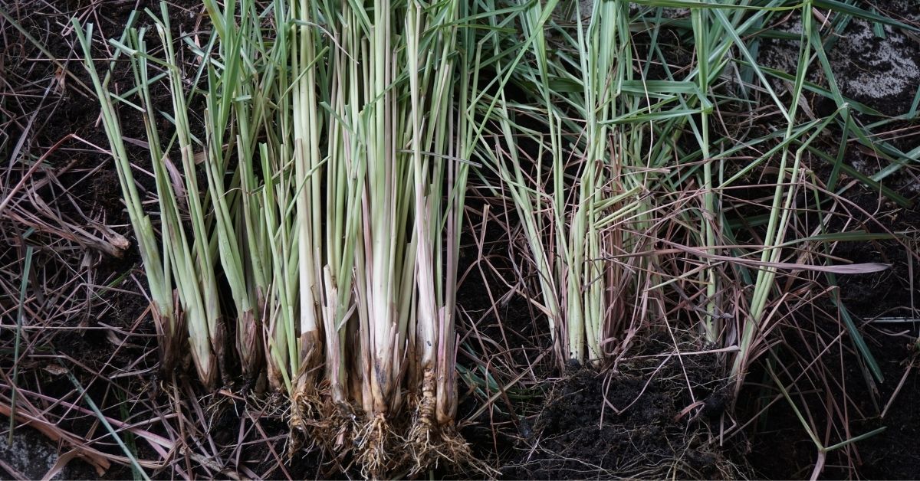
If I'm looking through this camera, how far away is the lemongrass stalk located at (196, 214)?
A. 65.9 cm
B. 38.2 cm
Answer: A. 65.9 cm
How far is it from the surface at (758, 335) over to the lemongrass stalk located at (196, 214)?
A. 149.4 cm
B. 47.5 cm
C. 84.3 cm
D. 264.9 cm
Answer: B. 47.5 cm
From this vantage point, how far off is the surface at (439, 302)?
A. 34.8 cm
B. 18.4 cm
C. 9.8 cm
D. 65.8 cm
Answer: D. 65.8 cm
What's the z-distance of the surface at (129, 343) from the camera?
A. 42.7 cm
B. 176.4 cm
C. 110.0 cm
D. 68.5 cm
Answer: D. 68.5 cm
